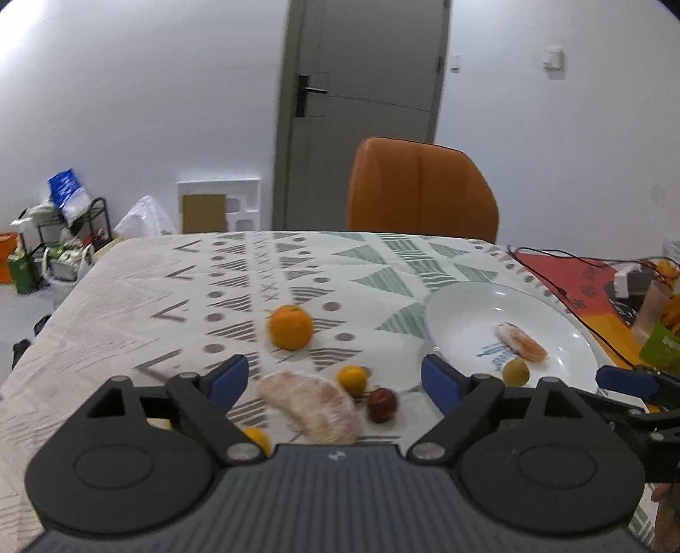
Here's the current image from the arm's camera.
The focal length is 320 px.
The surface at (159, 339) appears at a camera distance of 0.27m.
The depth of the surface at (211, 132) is 1.40m.
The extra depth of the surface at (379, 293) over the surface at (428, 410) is 0.14m.
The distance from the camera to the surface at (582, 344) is 0.27m.
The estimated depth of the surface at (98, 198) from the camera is 1.31m.
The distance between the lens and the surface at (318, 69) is 1.35m.
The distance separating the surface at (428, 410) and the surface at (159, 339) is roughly 0.25m.
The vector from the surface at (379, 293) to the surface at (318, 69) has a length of 1.48m.
